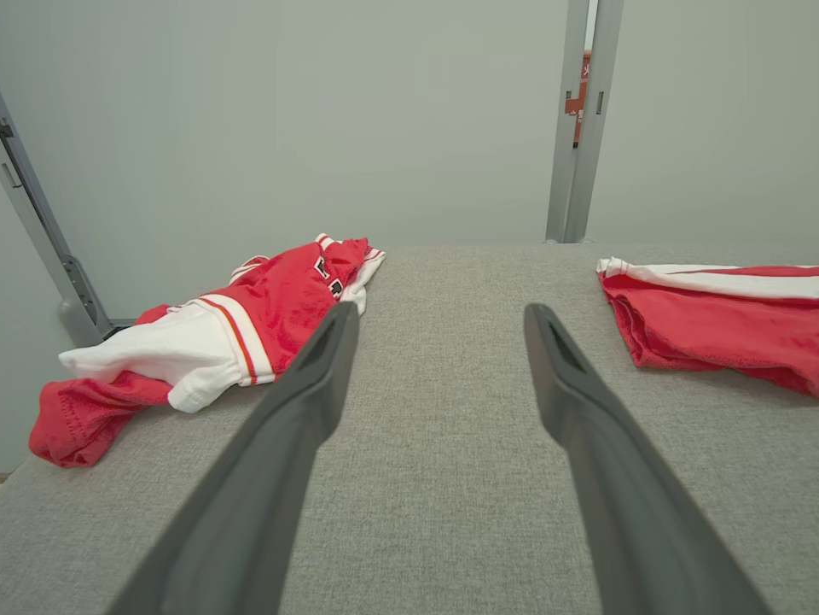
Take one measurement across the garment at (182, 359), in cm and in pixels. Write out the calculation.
True size ≈ 30.0 cm
Edges: (30, 435), (382, 260)
Size in pixels = √((382 − 30)² + (435 − 260)²) = 393 px
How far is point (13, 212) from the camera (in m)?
0.559
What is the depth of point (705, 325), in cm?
28.2
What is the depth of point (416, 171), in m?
0.739
